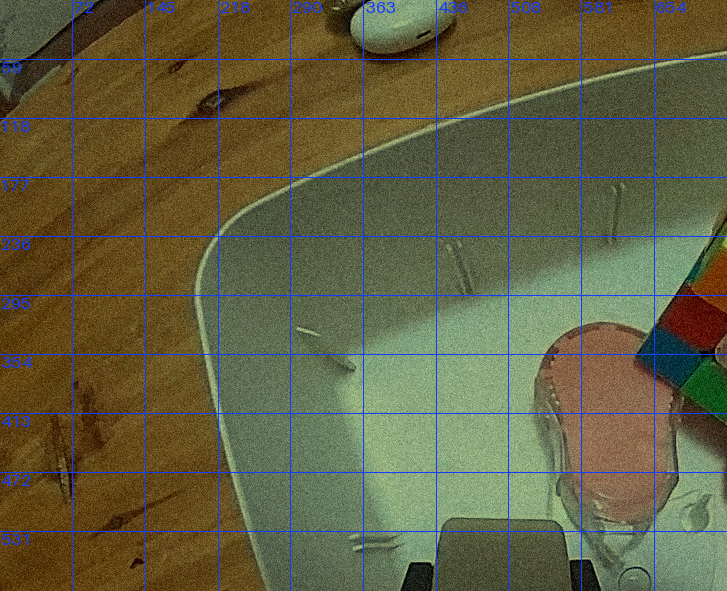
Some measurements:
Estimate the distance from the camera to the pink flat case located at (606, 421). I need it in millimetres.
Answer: Around 148 mm.
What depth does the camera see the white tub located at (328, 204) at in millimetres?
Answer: Around 152 mm.
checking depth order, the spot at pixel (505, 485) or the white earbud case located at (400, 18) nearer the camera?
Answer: The spot at pixel (505, 485).
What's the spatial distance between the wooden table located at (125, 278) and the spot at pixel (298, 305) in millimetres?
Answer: Around 141 mm.
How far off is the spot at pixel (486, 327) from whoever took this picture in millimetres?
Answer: Around 201 mm.
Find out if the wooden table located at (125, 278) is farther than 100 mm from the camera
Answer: Yes.
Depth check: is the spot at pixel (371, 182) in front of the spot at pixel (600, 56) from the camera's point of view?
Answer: Yes.
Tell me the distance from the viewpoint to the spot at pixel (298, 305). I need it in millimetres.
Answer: Around 178 mm.
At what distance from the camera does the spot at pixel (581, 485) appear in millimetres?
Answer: Around 138 mm.
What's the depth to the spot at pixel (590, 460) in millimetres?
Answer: Around 142 mm.
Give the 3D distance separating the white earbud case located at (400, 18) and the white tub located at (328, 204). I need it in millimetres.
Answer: Around 164 mm.
